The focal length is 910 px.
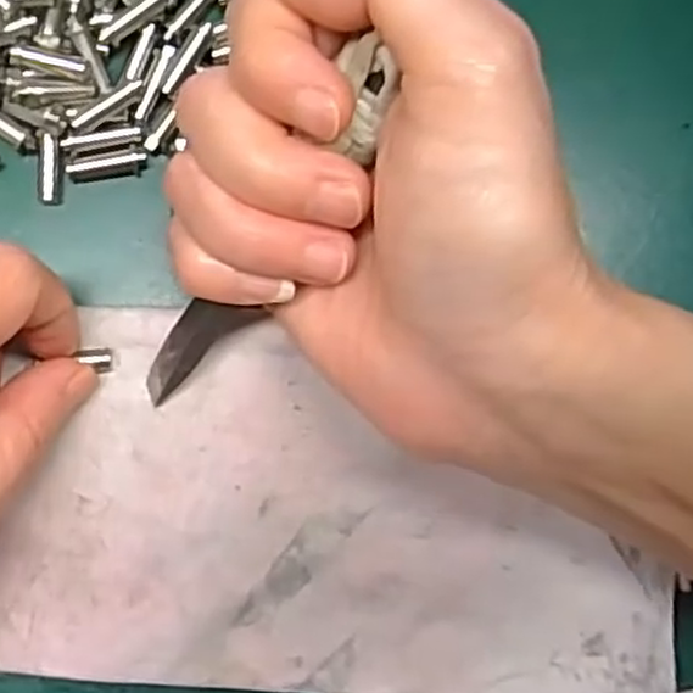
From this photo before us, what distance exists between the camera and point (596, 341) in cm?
16.9

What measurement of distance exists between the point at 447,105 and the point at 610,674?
14.7 centimetres

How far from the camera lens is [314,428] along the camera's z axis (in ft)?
0.759

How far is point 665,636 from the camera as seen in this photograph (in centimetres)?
23.4

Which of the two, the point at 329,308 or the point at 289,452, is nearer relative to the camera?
the point at 329,308

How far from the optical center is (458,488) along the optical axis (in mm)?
232

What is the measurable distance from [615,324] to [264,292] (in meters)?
0.068

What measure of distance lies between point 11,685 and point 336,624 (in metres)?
0.082

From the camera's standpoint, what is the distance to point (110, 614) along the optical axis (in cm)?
22.2

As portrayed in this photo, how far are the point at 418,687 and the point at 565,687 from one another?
34 mm

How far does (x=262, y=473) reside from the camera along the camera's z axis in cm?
22.9

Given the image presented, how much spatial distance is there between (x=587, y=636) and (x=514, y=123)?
0.436 feet

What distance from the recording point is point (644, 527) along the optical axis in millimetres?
195

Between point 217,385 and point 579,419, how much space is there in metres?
0.092

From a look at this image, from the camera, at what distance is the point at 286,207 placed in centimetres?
18.0

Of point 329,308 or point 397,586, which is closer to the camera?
point 329,308

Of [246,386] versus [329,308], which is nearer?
[329,308]

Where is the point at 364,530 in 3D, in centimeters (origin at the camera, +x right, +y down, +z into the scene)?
(0.3, 4.5, 23.1)

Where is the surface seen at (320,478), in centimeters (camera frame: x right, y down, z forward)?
(-0.8, 3.2, 23.1)

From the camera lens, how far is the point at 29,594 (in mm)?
220

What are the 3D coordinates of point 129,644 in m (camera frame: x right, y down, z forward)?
(-0.053, 0.072, 0.219)
